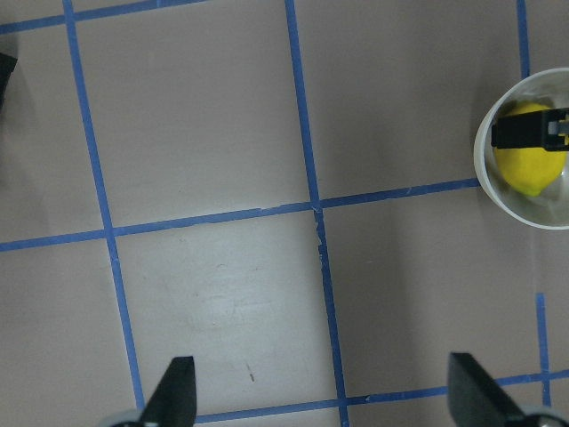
Prompt: Camera-to-point at 365,202 range (meters)?
Response: 0.467

Prompt: How far into the scene is the point at 550,364, counting from the camera (meters)?
Response: 0.484

Prompt: From the camera, how far is the point at 521,46 (meters)?
Response: 0.444

Prompt: Camera distance of the point at 211,286 (meters)?
Response: 0.483

Prompt: Say the depth of the point at 116,290. Use meters.
Response: 0.486

Prompt: What's the depth to the point at 292,126 (meters)?
Response: 0.460

Prompt: Give the depth of the point at 292,294 relative to the camera. Use meters.
Response: 0.482

